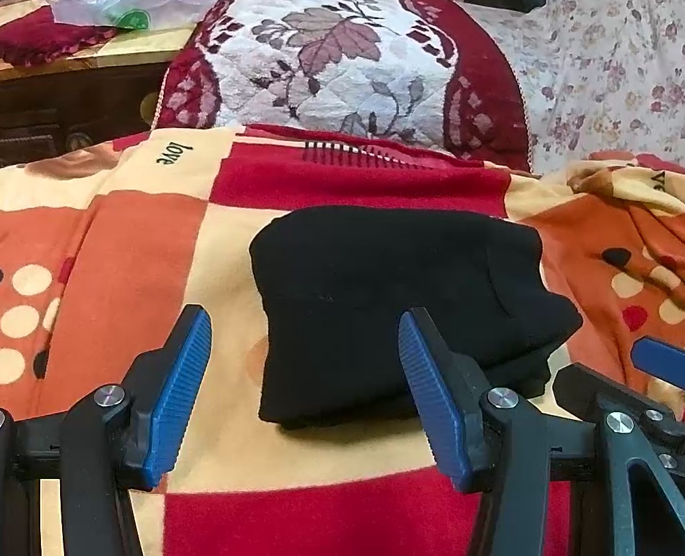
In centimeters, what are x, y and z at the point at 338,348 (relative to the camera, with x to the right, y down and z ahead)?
(-0.2, 3.9, 23.1)

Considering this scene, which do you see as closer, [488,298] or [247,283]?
[488,298]

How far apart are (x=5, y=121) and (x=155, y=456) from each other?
0.931 meters

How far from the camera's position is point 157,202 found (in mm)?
331

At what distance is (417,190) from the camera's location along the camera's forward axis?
1.387ft

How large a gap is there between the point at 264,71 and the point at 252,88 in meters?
0.028

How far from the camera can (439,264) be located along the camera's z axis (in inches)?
11.00

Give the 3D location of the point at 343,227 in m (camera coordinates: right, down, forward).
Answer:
(0.001, -0.033, 0.274)

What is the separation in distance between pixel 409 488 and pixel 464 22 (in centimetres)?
68.3

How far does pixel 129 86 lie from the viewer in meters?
0.628

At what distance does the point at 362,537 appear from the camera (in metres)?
0.210

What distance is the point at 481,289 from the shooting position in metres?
0.276

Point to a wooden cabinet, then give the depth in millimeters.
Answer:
[22,99], 593 millimeters

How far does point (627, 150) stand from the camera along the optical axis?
455 millimetres

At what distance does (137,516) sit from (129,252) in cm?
19.6

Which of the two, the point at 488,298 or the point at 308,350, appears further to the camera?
the point at 488,298

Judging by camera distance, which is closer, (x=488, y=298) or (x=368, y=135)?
(x=488, y=298)

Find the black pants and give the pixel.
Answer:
[397, 309]

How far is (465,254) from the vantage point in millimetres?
289
